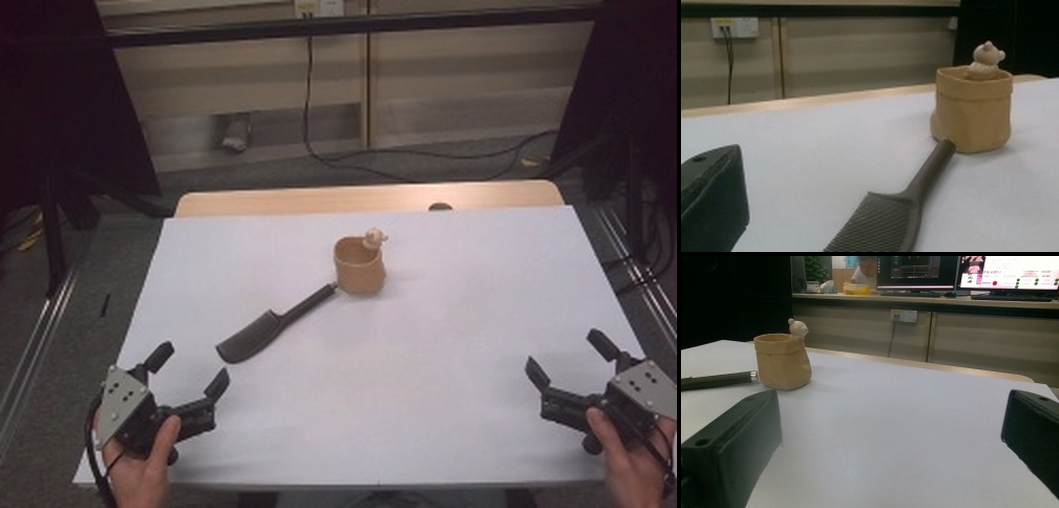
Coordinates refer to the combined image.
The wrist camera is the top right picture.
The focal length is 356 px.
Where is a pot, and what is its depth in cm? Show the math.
Position in the image: (973, 108)
Edge pixels: (938, 95), (1011, 98)
Apparent size = sqrt((1011 - 938)^2 + (98 - 95)^2) = 73 px
Physical size: about 7.4 cm
Distance from the camera = focal length * physical size / apparent size = 356 * 7.4 / 73 = 36.1 cm
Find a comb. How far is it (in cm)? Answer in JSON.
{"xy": [876, 241], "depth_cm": 22.8}
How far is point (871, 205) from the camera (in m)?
0.26
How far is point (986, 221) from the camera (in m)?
0.27
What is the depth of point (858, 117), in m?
0.45
